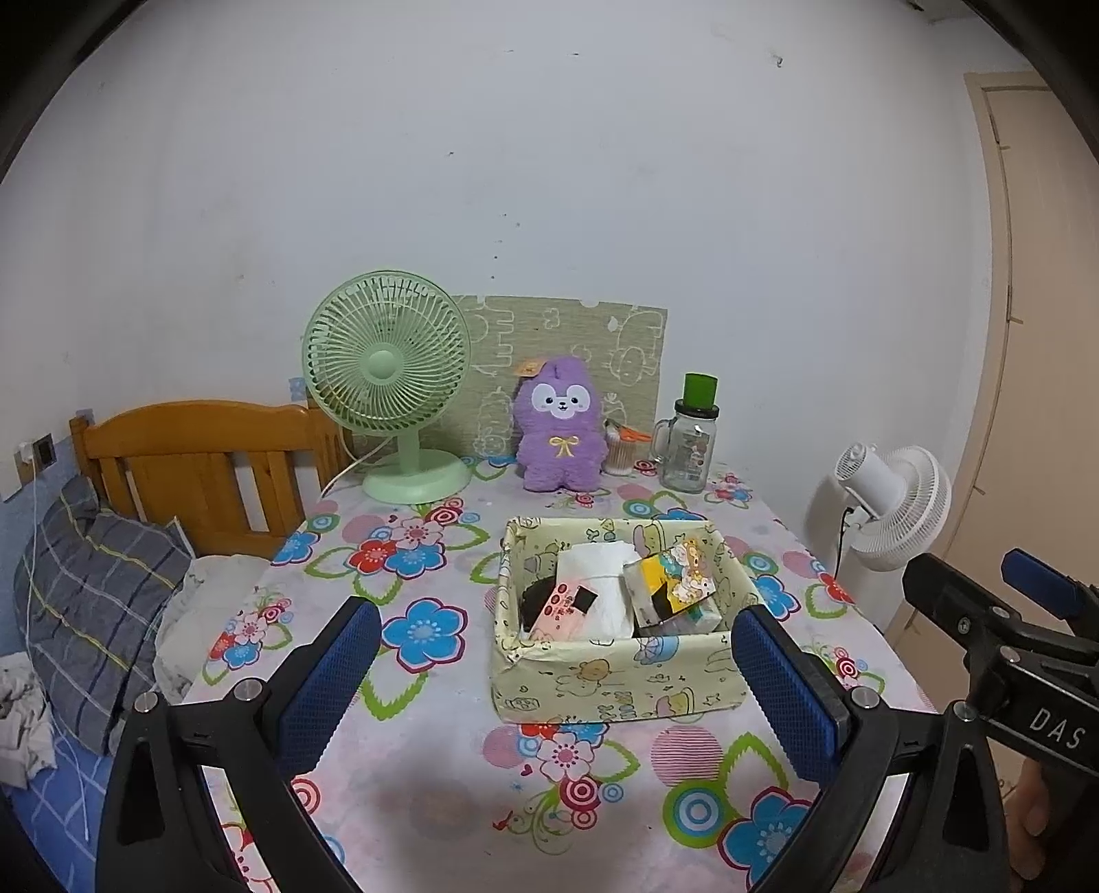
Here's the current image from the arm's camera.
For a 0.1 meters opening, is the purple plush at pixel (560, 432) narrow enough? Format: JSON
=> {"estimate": false}
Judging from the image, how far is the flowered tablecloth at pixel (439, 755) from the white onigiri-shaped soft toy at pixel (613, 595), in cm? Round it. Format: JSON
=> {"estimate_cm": 18}
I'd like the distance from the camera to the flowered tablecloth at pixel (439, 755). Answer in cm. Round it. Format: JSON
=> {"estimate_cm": 25}
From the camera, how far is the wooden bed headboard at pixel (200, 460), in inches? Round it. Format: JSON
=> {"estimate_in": 26}
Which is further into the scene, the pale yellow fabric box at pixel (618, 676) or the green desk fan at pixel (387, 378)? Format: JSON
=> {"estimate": "green desk fan"}
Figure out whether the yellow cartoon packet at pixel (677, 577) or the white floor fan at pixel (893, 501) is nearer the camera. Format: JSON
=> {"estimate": "yellow cartoon packet"}
